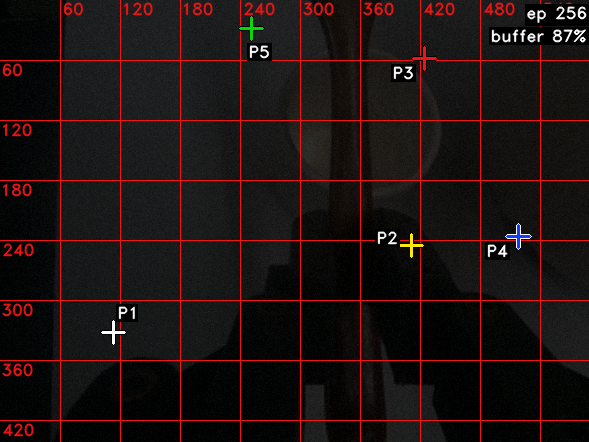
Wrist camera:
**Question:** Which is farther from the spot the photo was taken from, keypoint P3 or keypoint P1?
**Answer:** keypoint P3

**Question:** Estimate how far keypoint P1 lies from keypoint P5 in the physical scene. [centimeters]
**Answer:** 18.0 cm

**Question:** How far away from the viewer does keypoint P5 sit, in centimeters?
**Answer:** 23.4 cm

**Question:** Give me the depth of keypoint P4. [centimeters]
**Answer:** 21.4 cm

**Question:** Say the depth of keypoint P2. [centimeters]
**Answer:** 8.1 cm

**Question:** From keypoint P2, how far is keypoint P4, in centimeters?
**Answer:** 16.6 cm

